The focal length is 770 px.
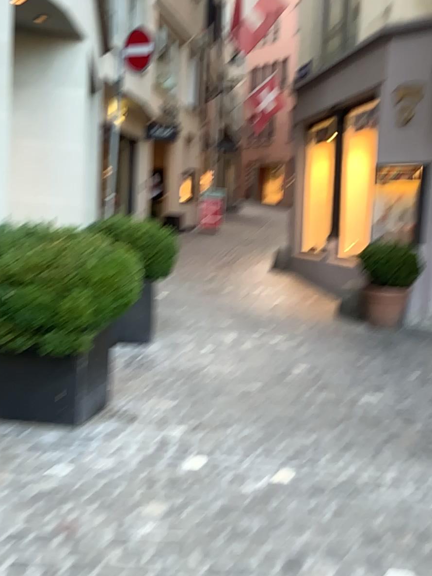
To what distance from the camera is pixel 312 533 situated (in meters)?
3.26

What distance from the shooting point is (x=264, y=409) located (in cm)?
487

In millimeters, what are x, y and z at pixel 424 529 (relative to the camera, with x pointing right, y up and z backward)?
(906, -1052, -3290)

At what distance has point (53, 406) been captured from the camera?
4386mm

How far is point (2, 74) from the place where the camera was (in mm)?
4829

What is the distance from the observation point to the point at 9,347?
429cm

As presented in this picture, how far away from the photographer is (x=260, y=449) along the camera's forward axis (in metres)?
4.29

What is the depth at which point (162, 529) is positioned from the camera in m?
3.18

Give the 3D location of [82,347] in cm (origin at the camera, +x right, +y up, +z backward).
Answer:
(-74, -33, -435)

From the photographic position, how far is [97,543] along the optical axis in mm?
3005

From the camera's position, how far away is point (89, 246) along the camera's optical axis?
15.0ft
